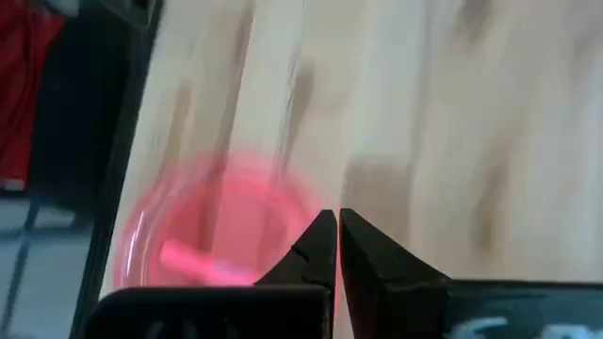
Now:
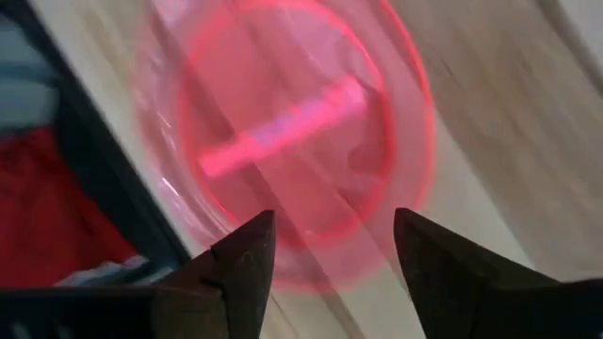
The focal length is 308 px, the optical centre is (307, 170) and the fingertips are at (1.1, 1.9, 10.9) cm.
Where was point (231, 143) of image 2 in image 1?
[198, 251]
